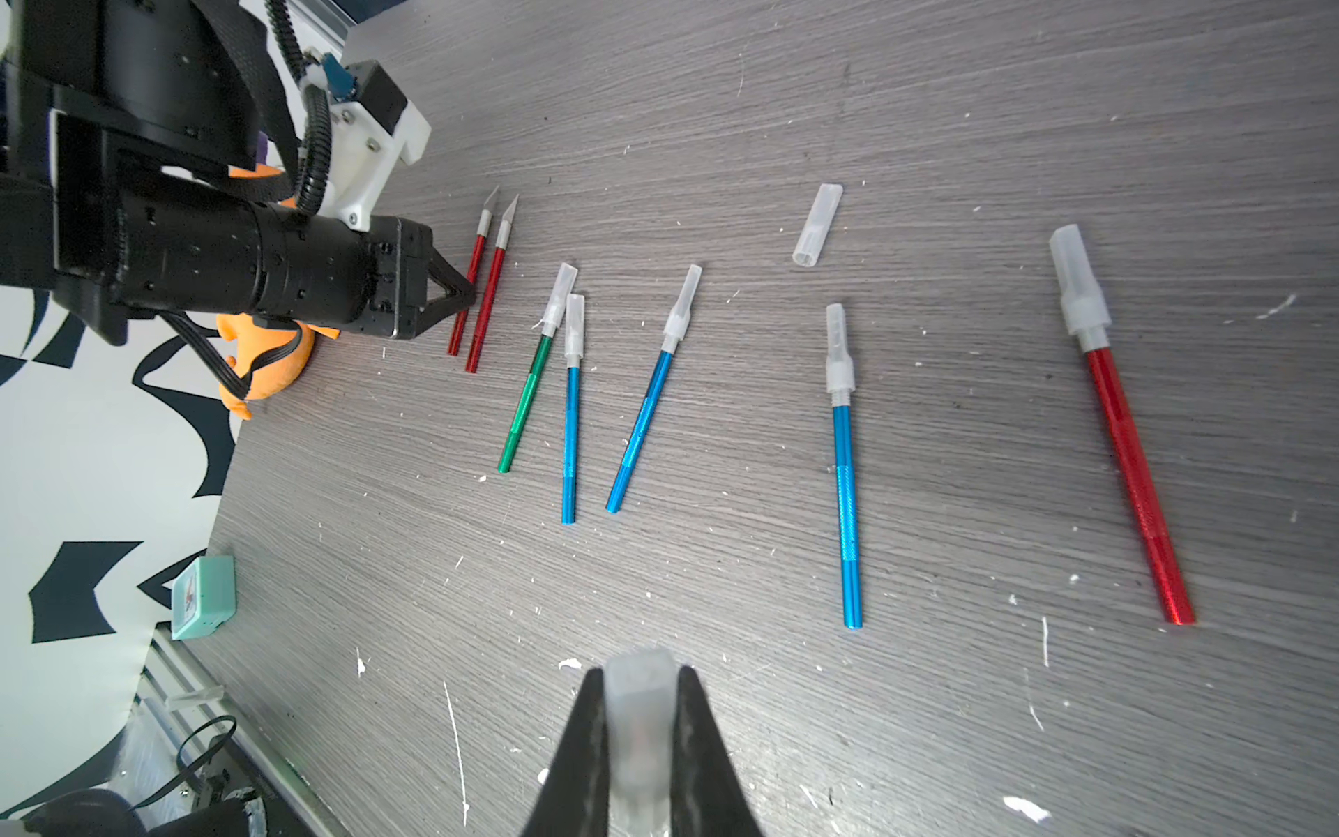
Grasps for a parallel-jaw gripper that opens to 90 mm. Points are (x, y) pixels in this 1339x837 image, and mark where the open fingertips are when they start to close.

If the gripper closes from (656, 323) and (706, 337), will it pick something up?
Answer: Yes

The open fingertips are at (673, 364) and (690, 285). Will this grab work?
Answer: No

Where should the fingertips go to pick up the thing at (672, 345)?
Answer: [[623, 388], [693, 406]]

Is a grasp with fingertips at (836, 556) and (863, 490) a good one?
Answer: No

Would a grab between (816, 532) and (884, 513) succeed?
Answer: Yes

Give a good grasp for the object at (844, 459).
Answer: [[812, 462], [882, 459]]

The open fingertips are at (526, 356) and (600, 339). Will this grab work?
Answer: Yes

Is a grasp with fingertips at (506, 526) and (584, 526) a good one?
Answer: No

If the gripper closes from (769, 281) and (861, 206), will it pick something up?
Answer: No

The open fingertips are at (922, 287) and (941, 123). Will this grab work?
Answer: No

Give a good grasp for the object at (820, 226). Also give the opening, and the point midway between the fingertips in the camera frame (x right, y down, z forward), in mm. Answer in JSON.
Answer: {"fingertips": [[799, 306], [841, 151]], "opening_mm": 83, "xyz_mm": [93, -97, 251]}

